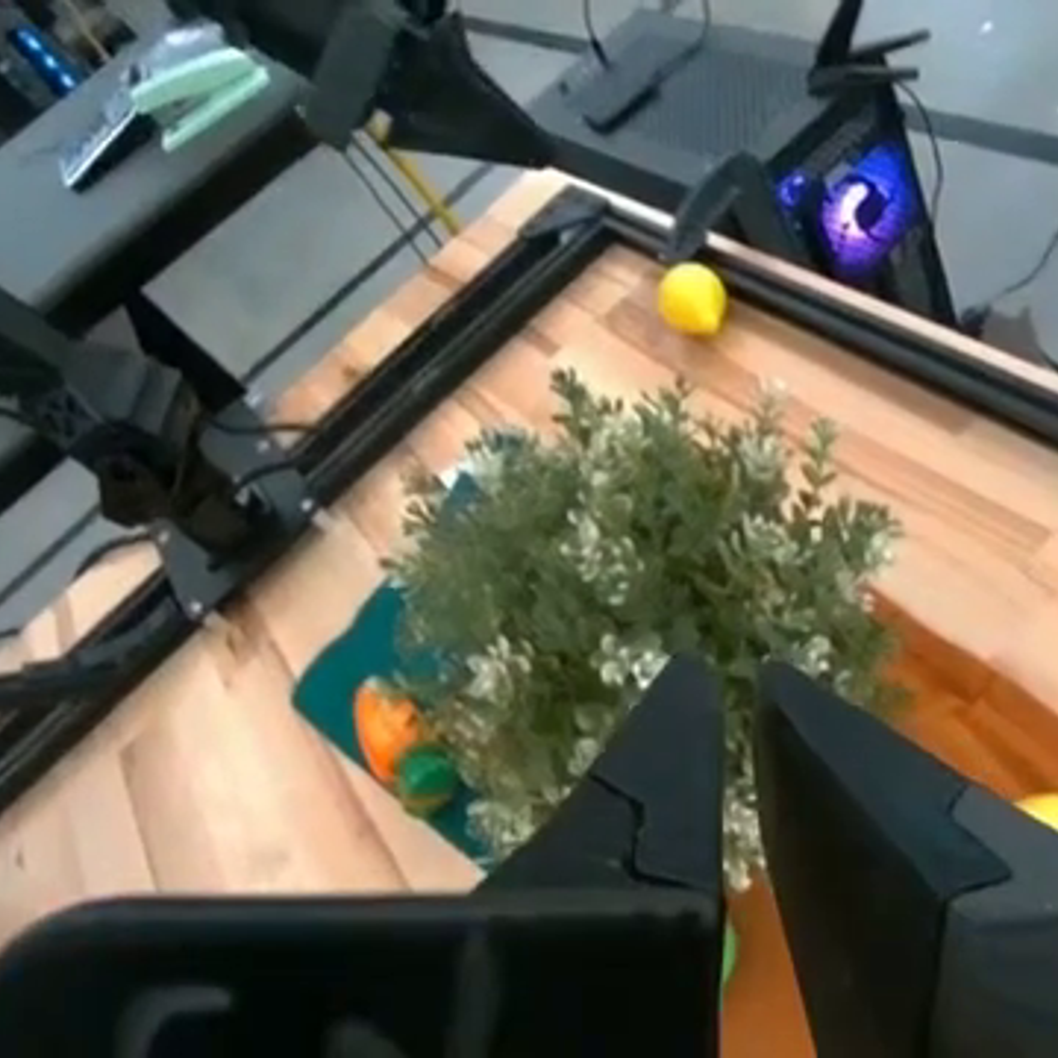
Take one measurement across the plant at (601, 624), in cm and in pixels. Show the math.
True size ≈ 15.5 cm
Opposite edges: (406, 608), (889, 648)
Size in pixels = √((889 − 406)² + (648 − 608)²) = 485 px
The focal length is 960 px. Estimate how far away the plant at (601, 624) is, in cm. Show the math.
Distance from the camera = focal length × true size ÷ size in pixels = 960 × 15.5 ÷ 485 = 30.7 cm
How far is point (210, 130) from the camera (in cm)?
88.3
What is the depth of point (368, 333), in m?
0.829
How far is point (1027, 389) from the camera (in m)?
0.489
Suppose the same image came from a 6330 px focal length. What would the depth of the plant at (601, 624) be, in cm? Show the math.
Distance from the camera = focal length × true size ÷ size in pixels = 6330 × 15.5 ÷ 485 = 202.3 cm
